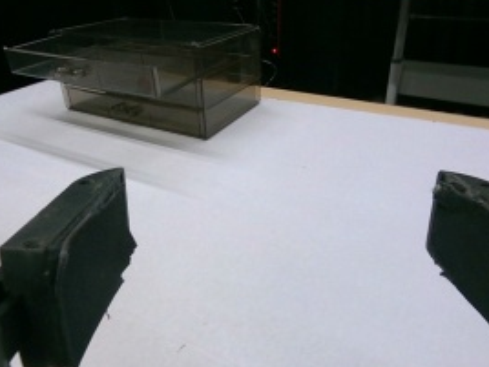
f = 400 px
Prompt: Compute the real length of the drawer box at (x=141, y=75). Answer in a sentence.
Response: Measured along its longest side, the drawer box at (x=141, y=75) is about 29.0 centimeters.

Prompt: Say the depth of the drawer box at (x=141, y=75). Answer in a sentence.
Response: Measured from the camera, the drawer box at (x=141, y=75) is 36.6 centimeters away.

